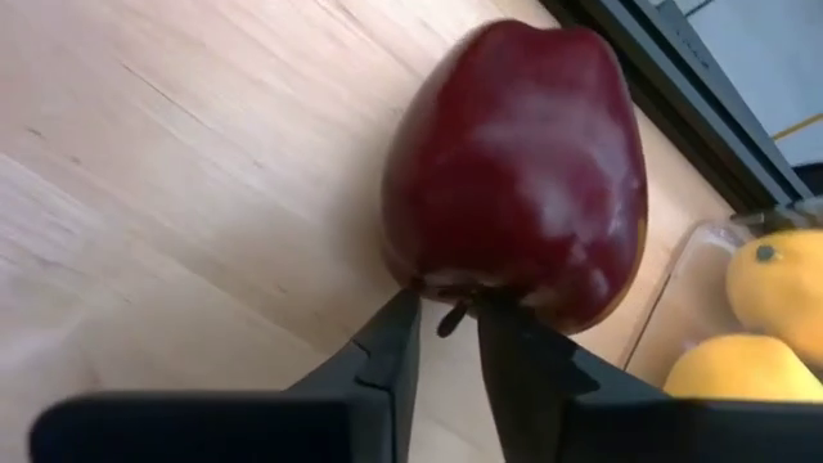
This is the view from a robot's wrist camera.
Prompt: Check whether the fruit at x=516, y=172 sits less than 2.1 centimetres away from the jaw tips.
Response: no

